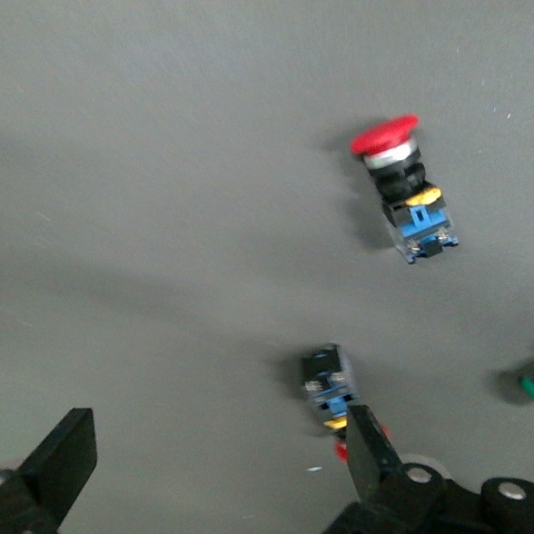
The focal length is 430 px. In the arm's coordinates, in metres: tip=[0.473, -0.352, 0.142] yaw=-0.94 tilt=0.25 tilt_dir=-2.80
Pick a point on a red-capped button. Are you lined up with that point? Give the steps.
Red-capped button: at (391, 134)
Where the gripper would land: (248, 294)
Error right in the picture: about 0.080 m
Error up in the picture: about 0.106 m
Picture right, in the arm's axes = (cos(yaw), sin(yaw)) = (cos(-0.94), sin(-0.94)) = (0.590, -0.808)
Picture up, in the arm's axes = (-sin(yaw), cos(yaw)) = (0.808, 0.590)
Move = error right * picture right + error up * picture up = 0.080 * (0.590, -0.808) + 0.106 * (0.808, 0.590) = (0.133, -0.002) m
Target = tip + move = (0.473, -0.352) + (0.133, -0.002) = (0.606, -0.354) m
Distance to move = sqrt(0.133^2 + (-0.002)^2) = 0.133 m
Lined up (within 0.02 m)? 0.133 >= 0.02, so no
